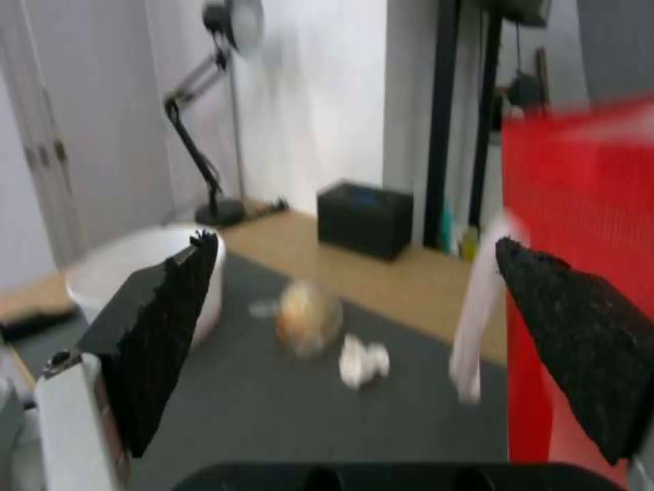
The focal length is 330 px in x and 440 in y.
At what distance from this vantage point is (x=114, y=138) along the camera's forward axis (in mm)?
1139

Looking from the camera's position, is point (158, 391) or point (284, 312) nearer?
point (158, 391)

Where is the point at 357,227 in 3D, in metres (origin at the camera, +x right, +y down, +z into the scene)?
(0.064, -0.032, 0.750)

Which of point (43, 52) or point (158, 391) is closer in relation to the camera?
point (158, 391)

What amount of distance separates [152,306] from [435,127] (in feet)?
2.814

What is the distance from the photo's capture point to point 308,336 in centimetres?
49.9

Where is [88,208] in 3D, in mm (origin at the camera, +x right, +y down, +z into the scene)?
(-780, -94, 1068)

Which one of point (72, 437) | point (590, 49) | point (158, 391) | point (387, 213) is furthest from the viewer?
point (590, 49)

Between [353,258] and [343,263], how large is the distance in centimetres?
3.2

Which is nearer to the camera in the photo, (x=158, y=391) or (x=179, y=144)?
(x=158, y=391)

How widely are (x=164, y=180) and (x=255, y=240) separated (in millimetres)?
714

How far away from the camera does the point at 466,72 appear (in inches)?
49.54

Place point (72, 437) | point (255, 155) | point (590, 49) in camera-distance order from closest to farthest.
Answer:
point (72, 437), point (255, 155), point (590, 49)

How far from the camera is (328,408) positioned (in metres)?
0.429

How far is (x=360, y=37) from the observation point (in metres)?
0.784

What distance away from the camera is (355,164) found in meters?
0.875

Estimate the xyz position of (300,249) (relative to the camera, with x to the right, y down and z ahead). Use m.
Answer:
(-0.069, 0.005, 0.806)

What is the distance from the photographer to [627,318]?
0.077 meters

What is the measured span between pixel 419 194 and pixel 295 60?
0.459m

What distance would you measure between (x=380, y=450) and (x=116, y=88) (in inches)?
48.68

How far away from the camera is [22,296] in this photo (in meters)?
0.646

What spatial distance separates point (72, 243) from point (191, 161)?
44.0cm

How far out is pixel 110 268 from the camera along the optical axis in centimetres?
56.5
